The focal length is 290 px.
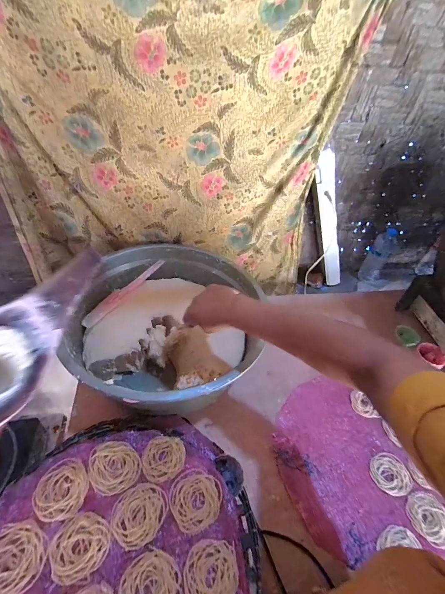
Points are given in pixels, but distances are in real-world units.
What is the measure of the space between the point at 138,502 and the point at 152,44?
736mm

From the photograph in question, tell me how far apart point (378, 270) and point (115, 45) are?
0.99 metres

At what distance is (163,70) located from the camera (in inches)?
19.79

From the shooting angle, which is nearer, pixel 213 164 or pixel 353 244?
pixel 213 164

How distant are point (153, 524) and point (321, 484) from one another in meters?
0.31

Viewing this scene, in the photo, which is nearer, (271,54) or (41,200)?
(271,54)

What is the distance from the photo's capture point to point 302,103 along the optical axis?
23.10 inches

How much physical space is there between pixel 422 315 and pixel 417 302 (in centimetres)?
4.6

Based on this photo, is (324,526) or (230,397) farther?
(230,397)

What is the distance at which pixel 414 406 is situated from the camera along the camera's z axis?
29.1 cm

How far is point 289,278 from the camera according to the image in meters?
0.94

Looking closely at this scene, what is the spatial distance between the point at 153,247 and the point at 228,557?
1.987ft

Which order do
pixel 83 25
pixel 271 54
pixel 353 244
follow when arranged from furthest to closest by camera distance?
pixel 353 244
pixel 271 54
pixel 83 25

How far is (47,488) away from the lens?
0.42m

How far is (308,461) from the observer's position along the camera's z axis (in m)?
0.56

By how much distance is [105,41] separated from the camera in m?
0.47

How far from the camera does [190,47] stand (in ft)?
1.63

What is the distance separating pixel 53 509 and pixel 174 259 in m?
0.53

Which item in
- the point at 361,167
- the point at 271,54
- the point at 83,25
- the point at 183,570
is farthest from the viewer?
the point at 361,167

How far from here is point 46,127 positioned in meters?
0.55

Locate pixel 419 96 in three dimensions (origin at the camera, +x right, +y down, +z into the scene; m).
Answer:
(0.499, -0.508, 0.724)

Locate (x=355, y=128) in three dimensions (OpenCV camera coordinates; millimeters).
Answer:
(351, -444, 755)

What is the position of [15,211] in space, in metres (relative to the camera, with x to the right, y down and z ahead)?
(-0.461, -0.190, 0.637)
